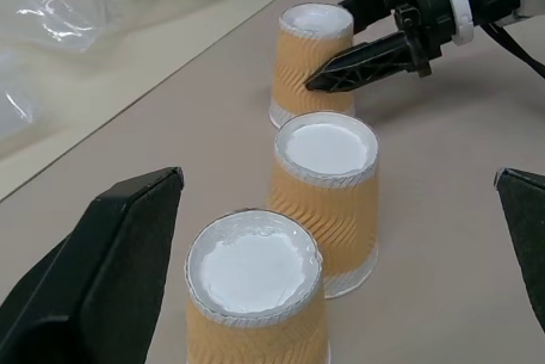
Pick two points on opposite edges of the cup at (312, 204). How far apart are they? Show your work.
True size ≈ 5.6 cm
Edges: (268, 204), (377, 206)
Size in the image = √((377 - 268)² + (206 - 204)²) = 109 px
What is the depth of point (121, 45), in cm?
45.4
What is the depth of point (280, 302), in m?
0.17
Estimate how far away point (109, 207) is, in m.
0.08
